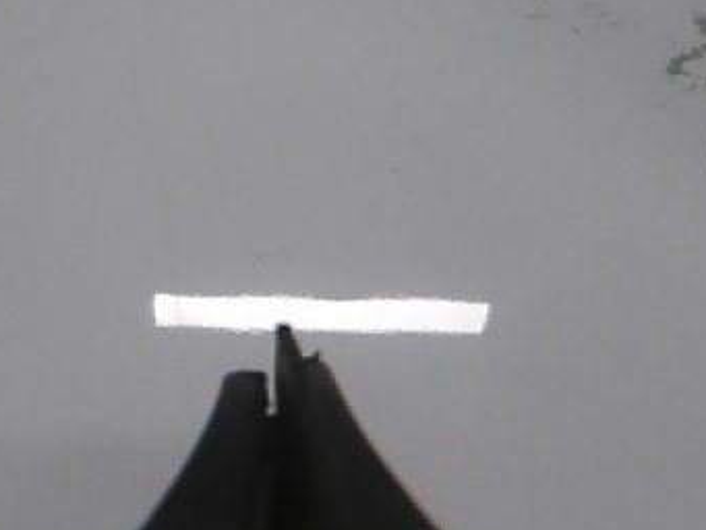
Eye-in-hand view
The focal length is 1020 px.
Q1. What's the depth of the point at (87,226) in this frame in m? Leave out the unit.
A1. 0.343

Q2. Could you check if the point at (615,15) is closer to the camera than 0.3 meters? Write 1 for yes and 0 for no.
A2. 0

Q3. Estimate the distance that separates the point at (408,195) and the point at (342,19). [m] Leave out the unit.
A3. 0.068

Q4. How far is the point at (259,257) from where the picture was taken in m? Leave out the unit.
A4. 0.347

Q5. Taking depth into account, what's the distance between the point at (259,257) and the point at (361,162) in m? Leave out the unit.
A5. 0.049

